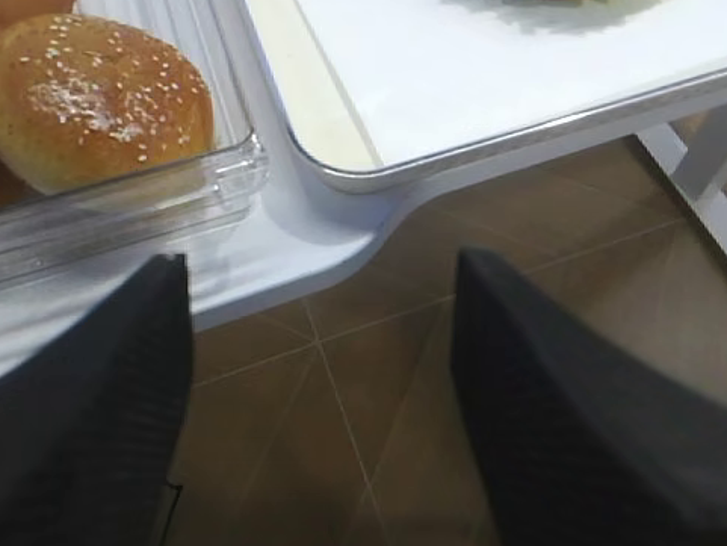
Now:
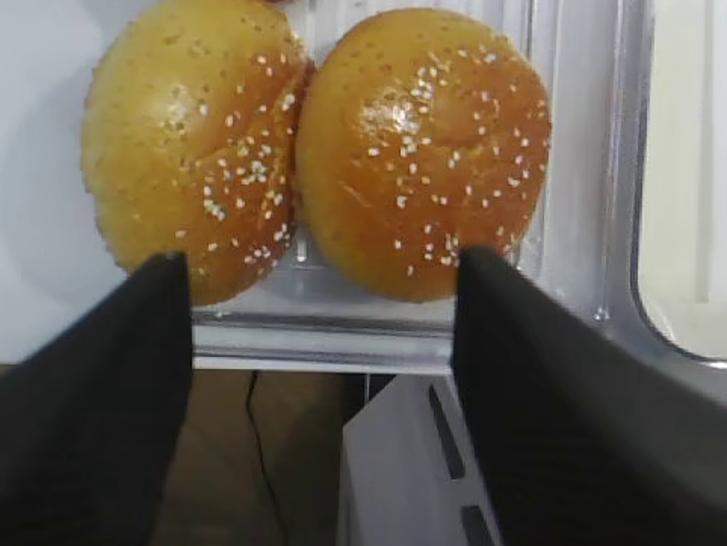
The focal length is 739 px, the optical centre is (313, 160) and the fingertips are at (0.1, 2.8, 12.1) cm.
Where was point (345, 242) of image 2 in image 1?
[20, 129]
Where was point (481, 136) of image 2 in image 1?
[120, 53]
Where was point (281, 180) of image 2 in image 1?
out of view
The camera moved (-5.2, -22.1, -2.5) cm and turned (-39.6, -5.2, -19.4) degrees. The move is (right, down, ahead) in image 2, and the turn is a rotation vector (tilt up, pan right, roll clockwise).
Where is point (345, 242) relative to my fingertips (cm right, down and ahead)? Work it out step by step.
Match in image 1: (20, 129)
Lens distortion: small
Without the rotation = (20, 129) rotated by (39.6, 5.2, 19.4) degrees = (143, -622)
Parallax in y = -622 - 242 = -864 px
Pixels from centre = -622 - 160 = -782 px
Depth = (focal length * move down - pixels from centre * move ahead) / parallax = (739 * (-22.1) - (-782) * (-2.5)) / (-864) = (-16331.9 - 1955) / (-864) = -18286.9 / (-864) = 21.2 cm
Right of the camera = (x - centre x) * depth / focal length = (345 - 313) * 21.2 / 739 = 0.9 cm
Down from the camera = (y - centre y) * depth / focal length = (242 - 160) * 21.2 / 739 = 2.4 cm
From the fingertips = (right, down, depth) - fingertips = (0.9, 2.4, 21.2) - (0.1, 2.8, 12.1) = (0.8, -0.4, 9.1) cm
Would the fingertips close on that exact spot? no
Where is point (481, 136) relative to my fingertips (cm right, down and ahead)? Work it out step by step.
Match in image 1: (120, 53)
Lens distortion: small
Without the rotation = (120, 53) rotated by (39.6, 5.2, 19.4) degrees = (299, -725)
Parallax in y = -725 - 136 = -861 px
Pixels from centre = -725 - 160 = -885 px
Depth = (focal length * move down - pixels from centre * move ahead) / parallax = (739 * (-22.1) - (-885) * (-2.5)) / (-861) = (-16331.9 - 2212.5) / (-861) = -18544.4 / (-861) = 21.5 cm
Right of the camera = (x - centre x) * depth / focal length = (481 - 313) * 21.5 / 739 = 4.9 cm
Down from the camera = (y - centre y) * depth / focal length = (136 - 160) * 21.5 / 739 = -0.7 cm
From the fingertips = (right, down, depth) - fingertips = (4.9, -0.7, 21.5) - (0.1, 2.8, 12.1) = (4.8, -3.5, 9.4) cm
Would the fingertips close on that exact spot? no
